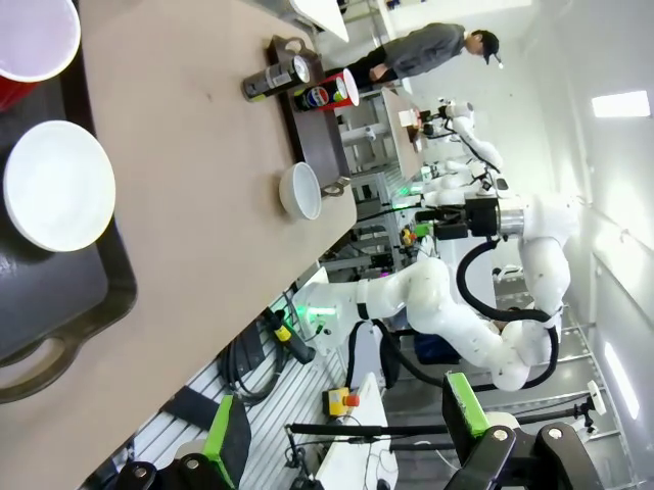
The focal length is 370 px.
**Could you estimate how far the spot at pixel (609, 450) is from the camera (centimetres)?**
230.1 cm.

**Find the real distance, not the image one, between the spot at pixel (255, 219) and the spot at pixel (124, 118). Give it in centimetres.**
28.8 cm.

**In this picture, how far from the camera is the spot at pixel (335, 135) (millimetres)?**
1031 mm.

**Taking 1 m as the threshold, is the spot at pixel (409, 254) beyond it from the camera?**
Yes.

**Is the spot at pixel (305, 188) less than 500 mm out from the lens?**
No.

